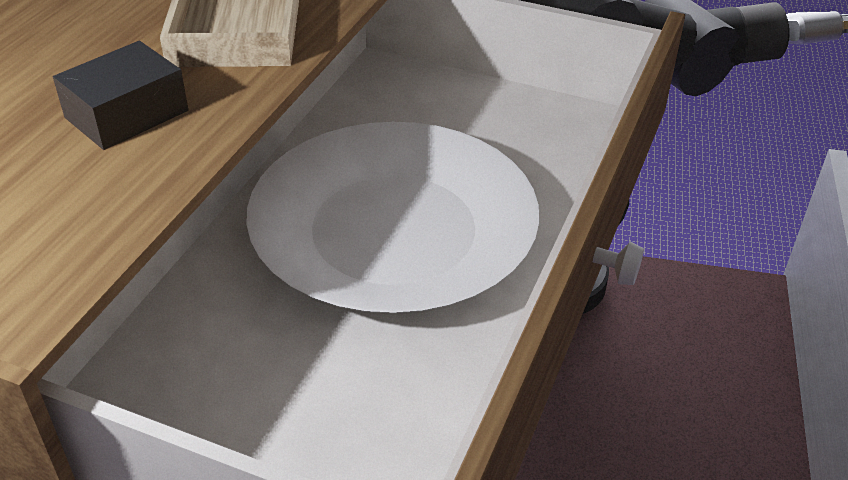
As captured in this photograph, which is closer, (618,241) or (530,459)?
(530,459)

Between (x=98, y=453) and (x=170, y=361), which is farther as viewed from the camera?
(x=170, y=361)

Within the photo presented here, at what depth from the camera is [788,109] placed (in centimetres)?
299.5

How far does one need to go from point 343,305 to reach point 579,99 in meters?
0.32

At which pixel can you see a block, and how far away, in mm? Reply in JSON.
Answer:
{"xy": [121, 94], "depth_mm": 585}

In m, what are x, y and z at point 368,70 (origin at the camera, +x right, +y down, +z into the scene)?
(-0.049, -0.148, 0.851)

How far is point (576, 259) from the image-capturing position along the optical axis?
0.54 meters

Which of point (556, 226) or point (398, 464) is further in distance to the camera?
point (556, 226)

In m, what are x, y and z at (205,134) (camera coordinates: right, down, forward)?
(-0.137, -0.066, 0.609)

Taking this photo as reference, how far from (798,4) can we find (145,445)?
3482mm

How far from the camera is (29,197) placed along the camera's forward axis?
562 mm

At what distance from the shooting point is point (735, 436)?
108.6 centimetres

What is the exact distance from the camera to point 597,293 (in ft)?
3.97

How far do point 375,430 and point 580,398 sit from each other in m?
0.60

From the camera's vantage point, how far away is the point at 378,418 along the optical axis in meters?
0.57

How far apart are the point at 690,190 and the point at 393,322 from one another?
2.21 m

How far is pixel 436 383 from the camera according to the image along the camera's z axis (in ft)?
1.94

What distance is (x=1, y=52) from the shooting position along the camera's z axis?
678 millimetres
